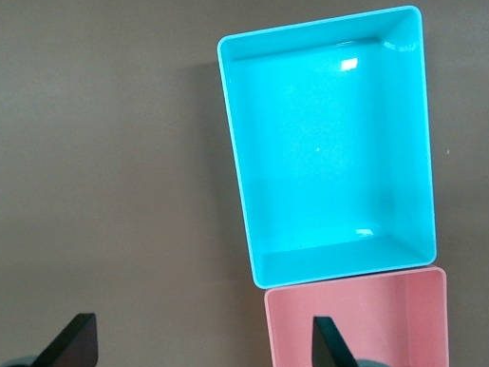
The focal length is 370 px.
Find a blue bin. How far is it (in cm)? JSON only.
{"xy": [326, 94], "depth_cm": 54.1}
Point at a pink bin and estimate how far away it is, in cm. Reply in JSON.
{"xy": [388, 317], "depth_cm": 59.5}
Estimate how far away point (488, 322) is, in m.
0.595
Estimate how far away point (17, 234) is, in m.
0.588
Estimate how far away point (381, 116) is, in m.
0.544
